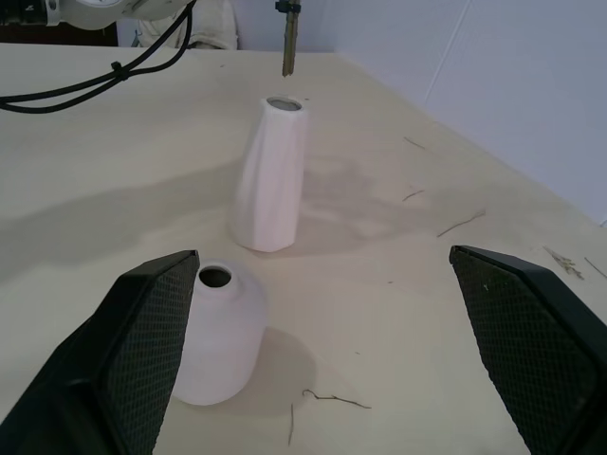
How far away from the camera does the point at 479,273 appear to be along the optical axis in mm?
89

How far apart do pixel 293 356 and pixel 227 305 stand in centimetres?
10.4

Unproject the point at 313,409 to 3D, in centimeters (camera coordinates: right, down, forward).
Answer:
(1.1, 13.1, 26.5)

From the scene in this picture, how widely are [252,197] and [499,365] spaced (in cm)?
28.6

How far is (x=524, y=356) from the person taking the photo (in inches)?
2.81

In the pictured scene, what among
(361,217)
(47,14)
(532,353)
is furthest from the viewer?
(361,217)

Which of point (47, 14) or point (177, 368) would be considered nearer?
point (177, 368)

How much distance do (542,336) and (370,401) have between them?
24.0 cm

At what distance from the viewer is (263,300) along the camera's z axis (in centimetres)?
22.6

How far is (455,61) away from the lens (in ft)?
2.435

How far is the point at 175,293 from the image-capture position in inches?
3.39

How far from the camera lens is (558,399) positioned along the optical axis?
0.063 metres

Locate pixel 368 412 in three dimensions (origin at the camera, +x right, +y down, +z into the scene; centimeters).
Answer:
(5.1, 13.7, 27.2)

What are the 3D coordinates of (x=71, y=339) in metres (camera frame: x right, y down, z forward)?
(-0.037, 0.019, 0.061)

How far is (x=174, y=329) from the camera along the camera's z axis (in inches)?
3.30

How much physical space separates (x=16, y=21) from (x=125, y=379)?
0.318m

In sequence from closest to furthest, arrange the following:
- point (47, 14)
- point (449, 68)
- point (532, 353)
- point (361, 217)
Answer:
point (532, 353)
point (47, 14)
point (361, 217)
point (449, 68)

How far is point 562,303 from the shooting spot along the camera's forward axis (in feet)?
0.219

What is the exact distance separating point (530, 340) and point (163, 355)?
0.072m

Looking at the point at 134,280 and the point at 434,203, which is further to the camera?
the point at 434,203

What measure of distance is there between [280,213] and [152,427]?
0.290 meters

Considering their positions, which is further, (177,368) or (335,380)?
(335,380)

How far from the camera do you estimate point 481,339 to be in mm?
88
